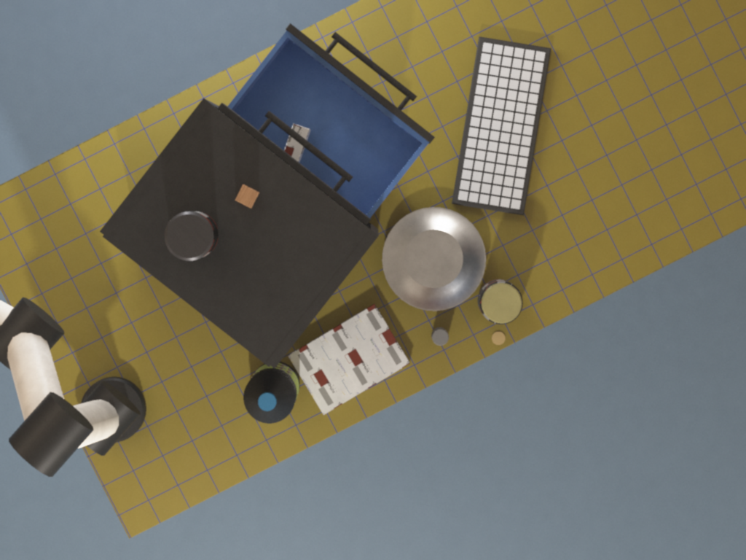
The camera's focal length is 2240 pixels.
how far apart the bottle at x=272, y=393 and the can at x=191, y=235
I need it in cm.
about 46cm
Distance of the can at x=191, y=235 from the lens? I need it in cm.
about 336cm
What's the depth of the bottle at x=272, y=393 in this frame? I need it in cm.
about 372cm
How far away does the plate at x=433, y=259 sit from the point where this was shot? I need it in cm.
about 400cm
depth from camera for the spot at pixel x=249, y=365
I need it in cm.
about 402cm
What distance separates the book at x=349, y=359 from the plate at x=433, y=259? I need it in cm.
about 23cm
what is distance of the book at x=349, y=359 to the camera
I need it in cm.
about 399cm
